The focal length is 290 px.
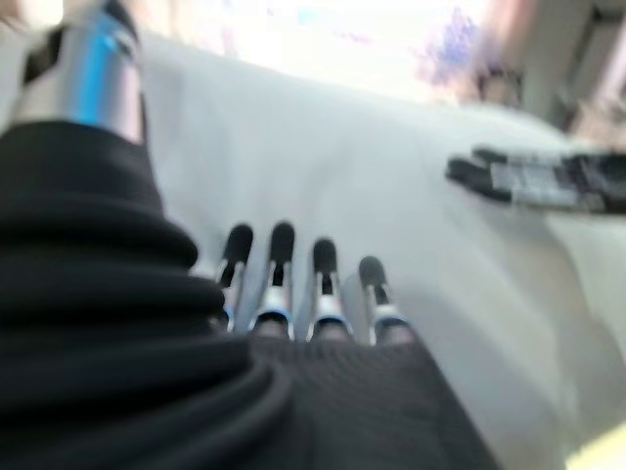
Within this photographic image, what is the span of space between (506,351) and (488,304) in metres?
0.027

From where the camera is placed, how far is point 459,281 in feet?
0.562

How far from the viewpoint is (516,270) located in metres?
0.185

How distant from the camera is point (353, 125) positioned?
232 millimetres

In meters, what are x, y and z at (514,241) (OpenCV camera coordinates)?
(0.153, 0.003, 0.197)

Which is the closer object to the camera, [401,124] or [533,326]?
[533,326]

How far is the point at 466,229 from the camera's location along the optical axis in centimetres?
19.6

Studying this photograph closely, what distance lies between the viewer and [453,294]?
16.5 cm

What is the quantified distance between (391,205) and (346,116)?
0.090 m

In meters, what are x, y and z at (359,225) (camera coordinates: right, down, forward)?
(0.044, -0.007, 0.180)

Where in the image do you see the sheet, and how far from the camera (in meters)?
(372, 176), 0.205 meters

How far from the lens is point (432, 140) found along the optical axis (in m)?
0.242

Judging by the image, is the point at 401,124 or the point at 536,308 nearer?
the point at 536,308

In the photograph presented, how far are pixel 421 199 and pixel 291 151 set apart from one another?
9.6 cm

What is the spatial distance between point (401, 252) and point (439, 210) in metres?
0.052

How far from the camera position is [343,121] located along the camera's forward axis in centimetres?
23.2

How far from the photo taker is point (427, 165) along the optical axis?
0.733 ft
